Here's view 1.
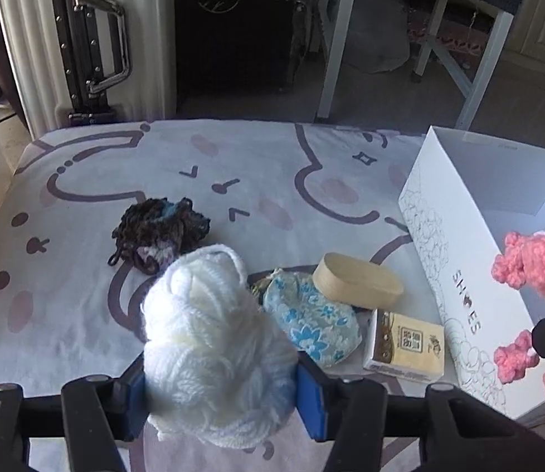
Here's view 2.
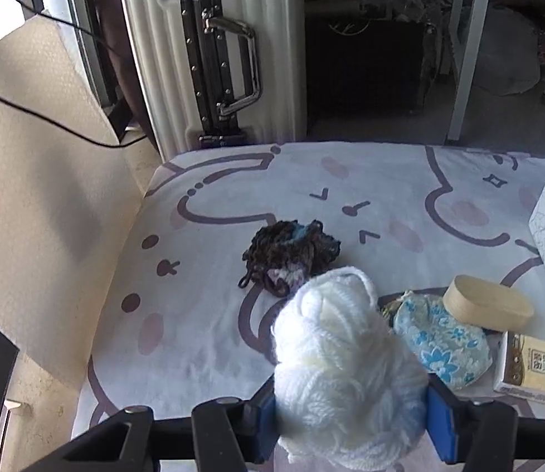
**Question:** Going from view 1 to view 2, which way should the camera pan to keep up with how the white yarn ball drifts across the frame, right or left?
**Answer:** right

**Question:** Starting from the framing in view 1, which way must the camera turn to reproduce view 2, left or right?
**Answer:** left

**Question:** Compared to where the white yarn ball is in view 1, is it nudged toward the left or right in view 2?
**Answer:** right

